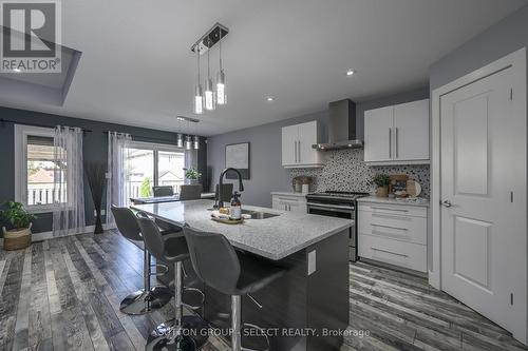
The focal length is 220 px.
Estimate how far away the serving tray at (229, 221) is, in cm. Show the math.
Endpoints: (211, 219), (244, 221)
Real size ≈ 25.4 cm
Apparent size = √((244 - 211)² + (221 - 219)²) = 33 px
Distance = focal length × real size / apparent size = 220 × 25.4 / 33 = 169.3 cm
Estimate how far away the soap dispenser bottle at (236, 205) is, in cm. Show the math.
Endpoints: (235, 191), (235, 220)
Real size ≈ 22.3 cm
Apparent size = 220 - 191 = 29 px
Distance = focal length × real size / apparent size = 220 × 22.3 / 29 = 169.2 cm
